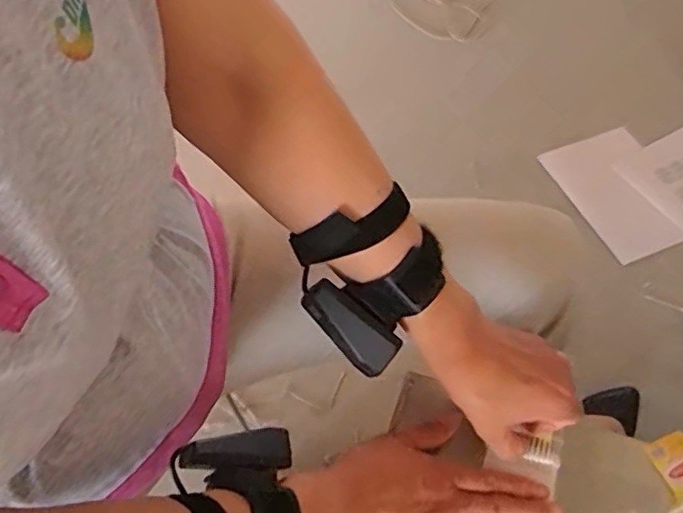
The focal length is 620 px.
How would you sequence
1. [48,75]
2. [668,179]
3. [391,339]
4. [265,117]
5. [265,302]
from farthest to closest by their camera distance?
[668,179] > [265,302] > [391,339] > [265,117] > [48,75]

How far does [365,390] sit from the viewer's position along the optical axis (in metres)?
0.991

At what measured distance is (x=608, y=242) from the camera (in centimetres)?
115.2

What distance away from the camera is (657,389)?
3.258 feet

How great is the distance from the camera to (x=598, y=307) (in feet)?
3.558

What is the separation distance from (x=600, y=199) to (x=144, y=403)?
105.3 centimetres

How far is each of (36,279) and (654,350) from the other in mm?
1043

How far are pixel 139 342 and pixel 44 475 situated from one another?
8.5 cm

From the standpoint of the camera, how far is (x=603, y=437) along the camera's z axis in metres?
0.522

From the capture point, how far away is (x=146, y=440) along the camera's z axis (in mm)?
388

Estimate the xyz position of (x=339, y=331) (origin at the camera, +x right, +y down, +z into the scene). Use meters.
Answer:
(-0.001, 0.050, 0.407)

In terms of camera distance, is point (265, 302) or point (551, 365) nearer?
point (551, 365)

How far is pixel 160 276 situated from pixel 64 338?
0.165 m

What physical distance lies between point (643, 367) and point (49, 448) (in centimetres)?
95.3

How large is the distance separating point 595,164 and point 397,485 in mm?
983

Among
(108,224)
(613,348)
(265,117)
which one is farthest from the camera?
(613,348)

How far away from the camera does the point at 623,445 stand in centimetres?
51.8

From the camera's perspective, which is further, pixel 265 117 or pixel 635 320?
pixel 635 320

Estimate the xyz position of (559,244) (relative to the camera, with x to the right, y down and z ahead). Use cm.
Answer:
(22.1, -1.2, 62.1)

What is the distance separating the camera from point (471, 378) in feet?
1.402

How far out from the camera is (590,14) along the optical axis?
1.631m

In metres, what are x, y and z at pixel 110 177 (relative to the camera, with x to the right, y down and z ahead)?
(-0.088, -0.030, 0.238)

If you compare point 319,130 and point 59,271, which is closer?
point 59,271
